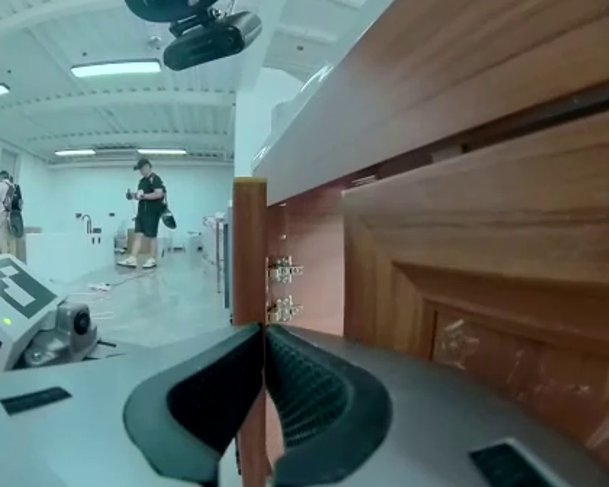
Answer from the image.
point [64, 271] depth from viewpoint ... 5 feet
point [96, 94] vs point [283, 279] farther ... point [96, 94]
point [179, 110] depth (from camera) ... 10 feet
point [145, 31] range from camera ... 4 feet
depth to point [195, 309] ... 5 feet
